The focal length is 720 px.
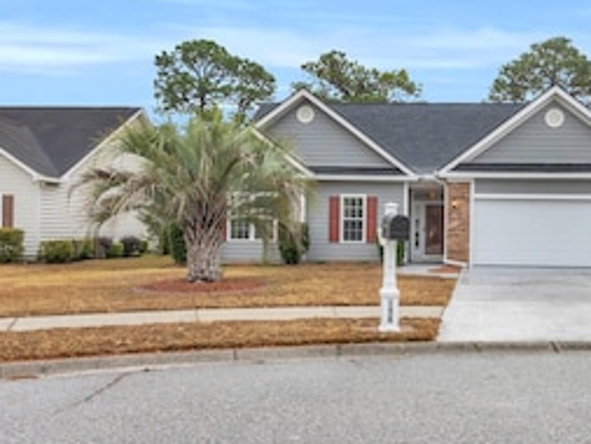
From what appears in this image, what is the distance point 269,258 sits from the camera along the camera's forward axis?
2306 cm

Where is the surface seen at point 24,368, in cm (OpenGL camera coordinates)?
(-256, -142, -753)

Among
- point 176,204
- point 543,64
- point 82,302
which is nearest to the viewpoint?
point 82,302

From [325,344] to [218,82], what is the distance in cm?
3855

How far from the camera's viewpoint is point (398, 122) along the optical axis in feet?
89.9

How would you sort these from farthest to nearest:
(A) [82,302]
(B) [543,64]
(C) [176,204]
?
1. (B) [543,64]
2. (C) [176,204]
3. (A) [82,302]

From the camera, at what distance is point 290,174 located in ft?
54.7

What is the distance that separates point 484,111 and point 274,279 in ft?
45.6

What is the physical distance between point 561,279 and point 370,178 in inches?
295

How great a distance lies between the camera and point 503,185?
21549 mm

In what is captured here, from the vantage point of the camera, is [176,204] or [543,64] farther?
[543,64]

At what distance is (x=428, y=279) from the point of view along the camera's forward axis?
17.2m

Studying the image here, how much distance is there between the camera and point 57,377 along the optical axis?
7.31 m

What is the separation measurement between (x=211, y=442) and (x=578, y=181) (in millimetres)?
18766

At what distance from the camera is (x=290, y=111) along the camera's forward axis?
24.2 metres

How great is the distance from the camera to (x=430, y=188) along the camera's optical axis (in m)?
24.3

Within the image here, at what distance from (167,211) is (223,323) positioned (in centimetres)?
663

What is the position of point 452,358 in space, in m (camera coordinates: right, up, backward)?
(1.71, -1.48, -7.57)

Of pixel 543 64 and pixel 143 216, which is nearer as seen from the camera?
pixel 143 216

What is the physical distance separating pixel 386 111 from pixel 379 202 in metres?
6.73

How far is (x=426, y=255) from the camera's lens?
26.0 m

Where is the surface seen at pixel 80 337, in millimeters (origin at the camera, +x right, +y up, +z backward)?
(-2438, -1358, -8975)
